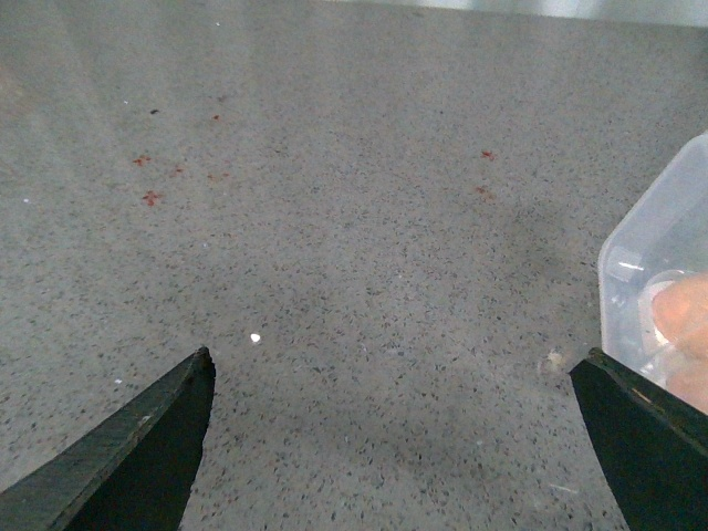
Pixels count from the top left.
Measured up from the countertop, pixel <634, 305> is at 48mm.
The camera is 222mm above the countertop.
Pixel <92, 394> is 0mm above the countertop.
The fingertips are 130mm off the countertop.
